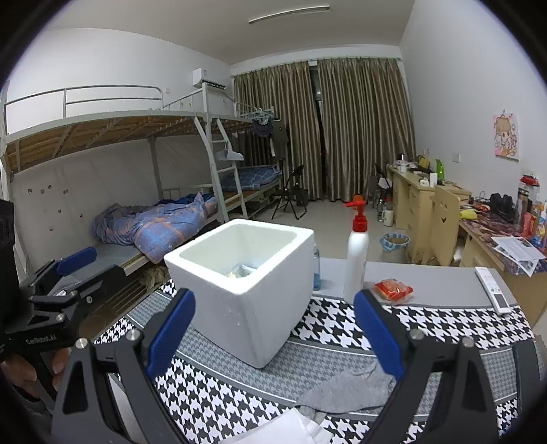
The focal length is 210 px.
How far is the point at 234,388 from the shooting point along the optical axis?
23.7 centimetres

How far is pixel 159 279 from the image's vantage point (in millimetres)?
1593

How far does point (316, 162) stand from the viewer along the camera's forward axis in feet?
11.967

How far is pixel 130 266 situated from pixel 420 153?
390.0cm

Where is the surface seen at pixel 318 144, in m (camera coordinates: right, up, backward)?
(0.802, 1.599, -3.504)

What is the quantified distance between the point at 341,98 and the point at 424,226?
2.756 metres

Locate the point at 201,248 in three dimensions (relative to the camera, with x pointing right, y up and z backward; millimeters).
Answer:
(-124, -27, -344)

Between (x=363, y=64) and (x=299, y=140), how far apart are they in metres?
1.983

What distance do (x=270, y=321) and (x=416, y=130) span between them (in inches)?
148.08

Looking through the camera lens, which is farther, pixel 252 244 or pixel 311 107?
pixel 311 107

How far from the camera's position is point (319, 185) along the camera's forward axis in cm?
382.1

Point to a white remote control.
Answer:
[492,290]

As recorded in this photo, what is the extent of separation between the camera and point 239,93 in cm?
357.8

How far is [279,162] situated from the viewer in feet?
12.301

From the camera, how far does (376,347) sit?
0.078 meters

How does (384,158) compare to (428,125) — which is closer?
(428,125)

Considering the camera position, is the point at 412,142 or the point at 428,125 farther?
the point at 412,142

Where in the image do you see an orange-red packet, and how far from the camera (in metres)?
(393, 290), 0.363 metres

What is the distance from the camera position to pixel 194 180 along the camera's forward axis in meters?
3.042
